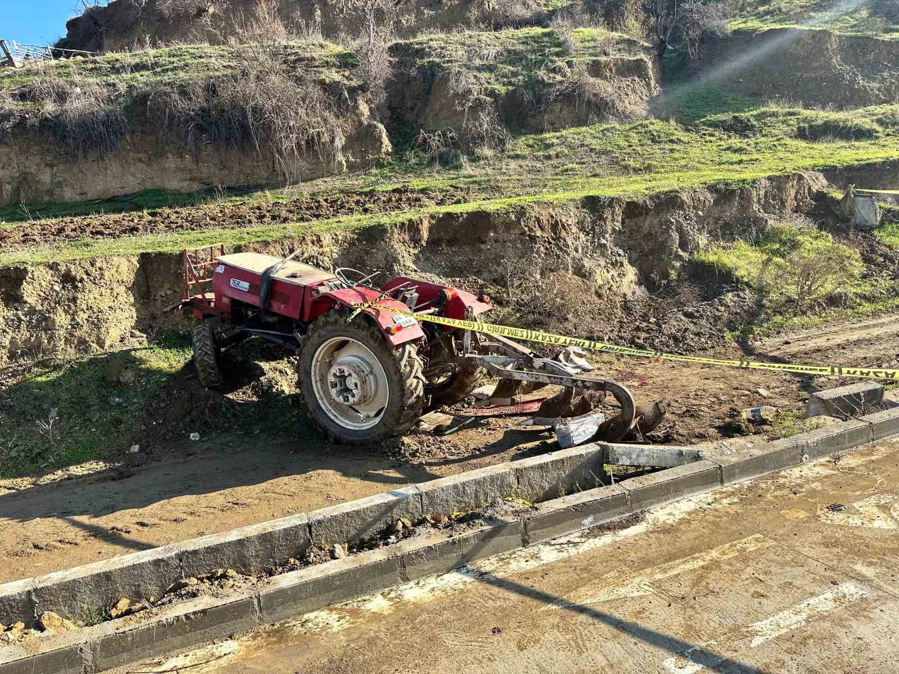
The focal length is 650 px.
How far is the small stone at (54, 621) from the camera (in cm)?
395.7
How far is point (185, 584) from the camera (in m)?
4.250
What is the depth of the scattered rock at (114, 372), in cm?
766.8
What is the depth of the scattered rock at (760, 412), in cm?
688.3
